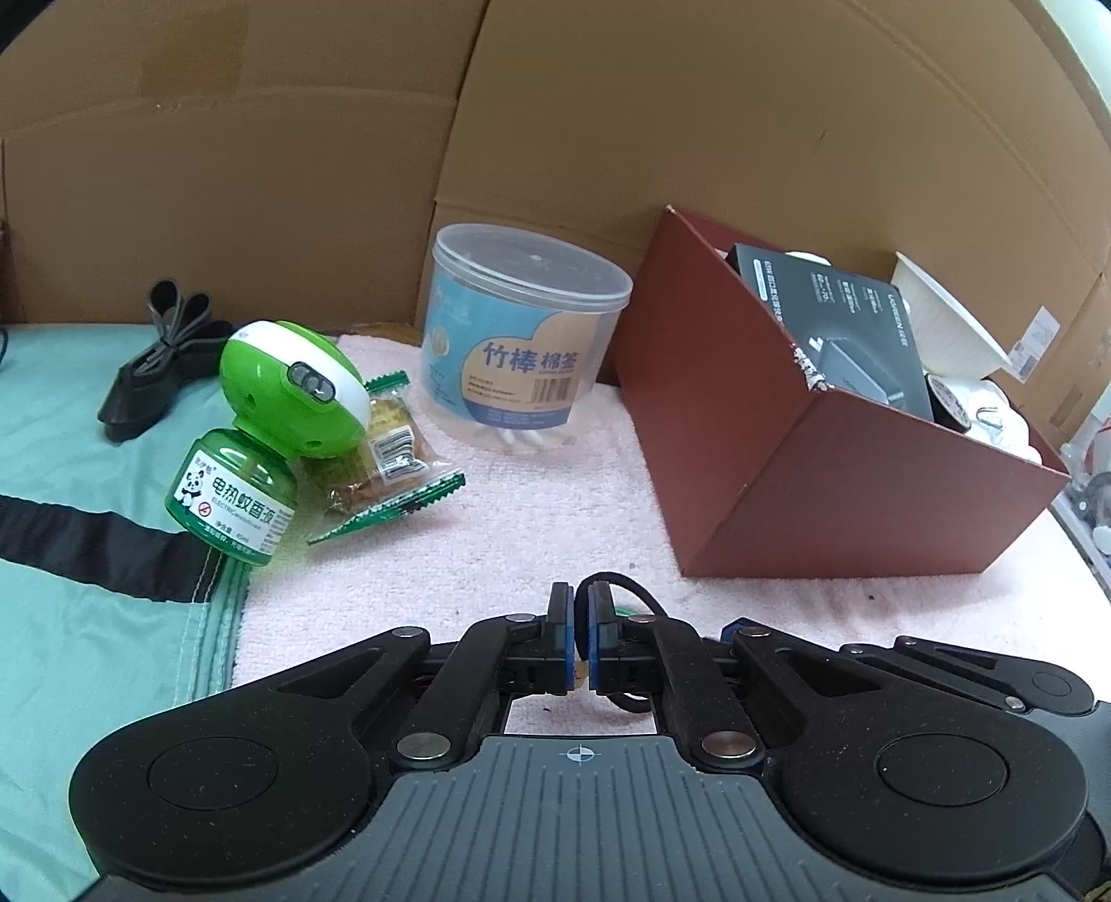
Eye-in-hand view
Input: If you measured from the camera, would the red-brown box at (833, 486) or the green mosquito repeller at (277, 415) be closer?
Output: The green mosquito repeller sits closer.
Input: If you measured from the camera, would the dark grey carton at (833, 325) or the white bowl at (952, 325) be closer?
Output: The dark grey carton sits closer.
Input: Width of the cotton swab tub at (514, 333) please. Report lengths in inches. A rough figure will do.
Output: Something like 3 in.
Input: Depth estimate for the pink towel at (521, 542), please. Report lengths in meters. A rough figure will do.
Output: 0.21 m, roughly.
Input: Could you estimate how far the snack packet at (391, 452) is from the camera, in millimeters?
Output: 190 mm or so.
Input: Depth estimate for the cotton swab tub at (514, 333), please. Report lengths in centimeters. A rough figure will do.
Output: The depth is 20 cm.
